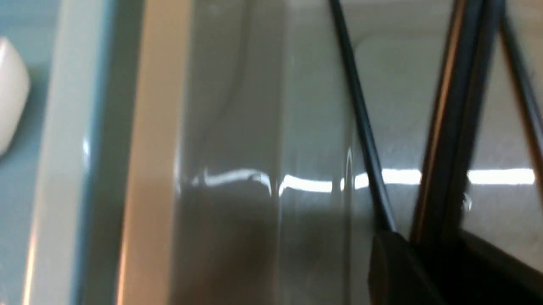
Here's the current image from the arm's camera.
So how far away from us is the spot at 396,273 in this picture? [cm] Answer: 8.6 centimeters
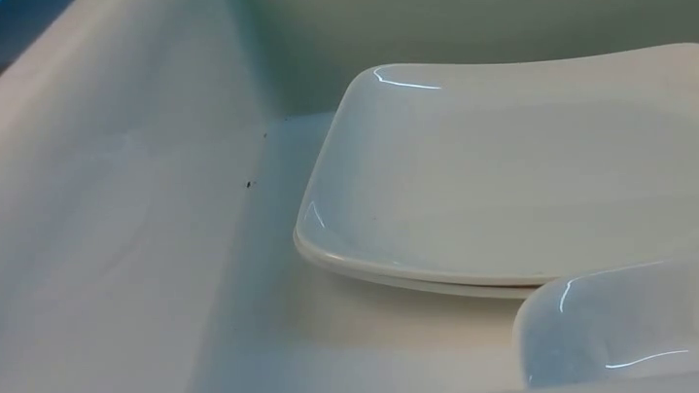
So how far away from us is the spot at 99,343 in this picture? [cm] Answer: 33.6 centimeters
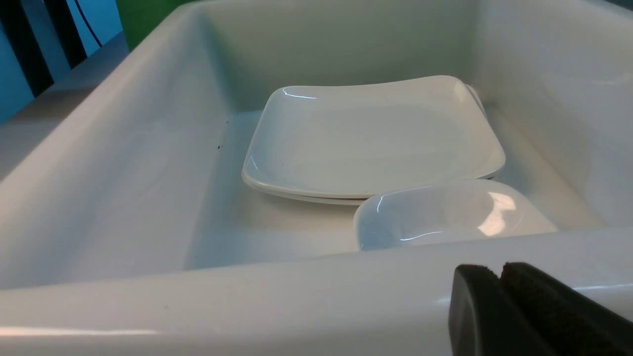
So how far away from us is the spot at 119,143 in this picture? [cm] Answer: 30.9 centimeters
